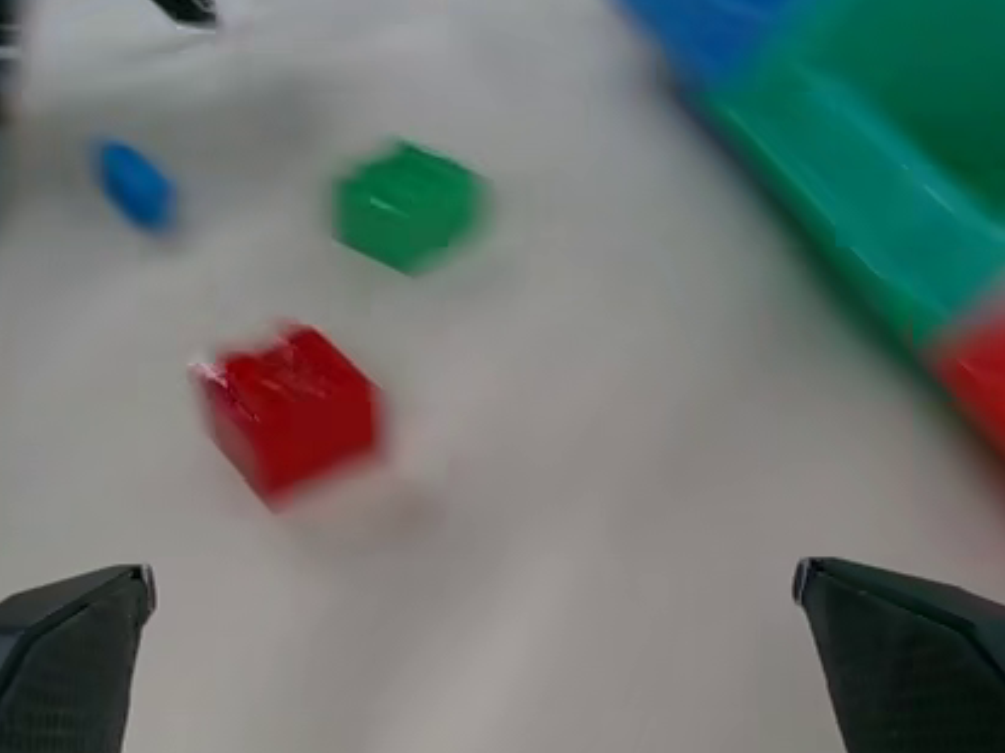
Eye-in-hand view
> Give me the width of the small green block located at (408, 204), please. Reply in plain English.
It's about 3.8 cm across.
